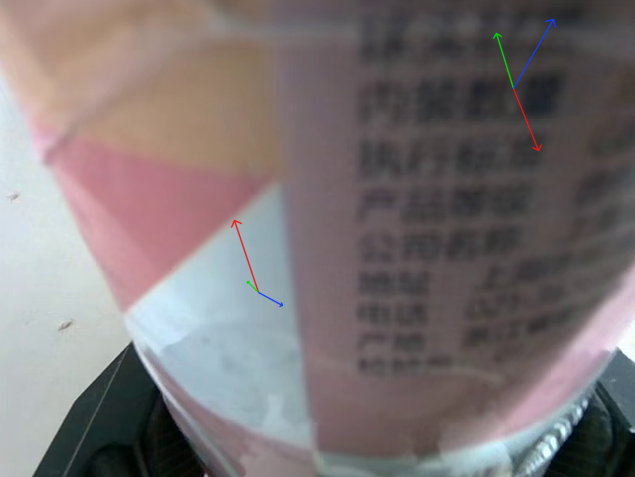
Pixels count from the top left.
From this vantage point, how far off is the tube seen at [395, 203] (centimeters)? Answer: 4.3
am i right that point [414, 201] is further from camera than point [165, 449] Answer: No.
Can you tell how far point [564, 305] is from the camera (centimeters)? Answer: 5.3
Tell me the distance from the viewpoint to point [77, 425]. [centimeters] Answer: 6.2
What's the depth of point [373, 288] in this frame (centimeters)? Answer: 4.7
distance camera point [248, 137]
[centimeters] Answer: 4.3
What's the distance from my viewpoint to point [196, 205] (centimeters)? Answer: 4.7
